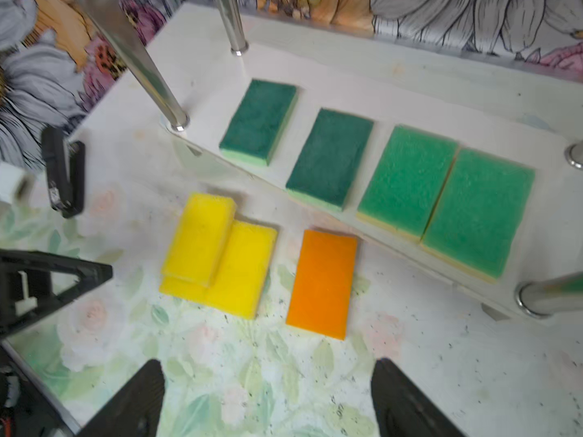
**Question:** Would shoving the green sponge at pixel [477, 218] rightward bring it closer to the middle of the picture?
(A) no (B) yes
**Answer:** (A)

**Question:** To start with the leftmost of the two items in the image, which should the arm pick up, the orange rectangular sponge at pixel [328, 255] or the green sponge at pixel [477, 218]?
(A) the green sponge (B) the orange rectangular sponge
**Answer:** (B)

